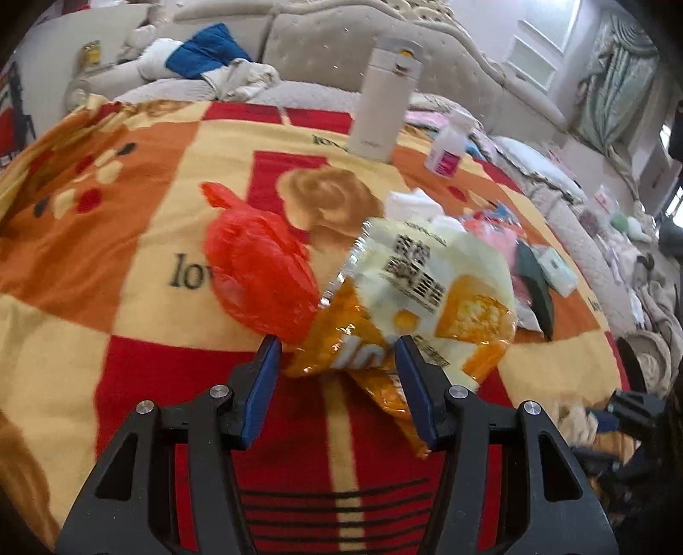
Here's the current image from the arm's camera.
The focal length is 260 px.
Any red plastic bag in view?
yes

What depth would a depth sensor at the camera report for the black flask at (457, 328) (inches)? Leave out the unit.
not visible

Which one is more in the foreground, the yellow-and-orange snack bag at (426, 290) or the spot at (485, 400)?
yellow-and-orange snack bag at (426, 290)

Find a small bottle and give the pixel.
(446, 144)

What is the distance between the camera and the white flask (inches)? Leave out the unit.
10.4

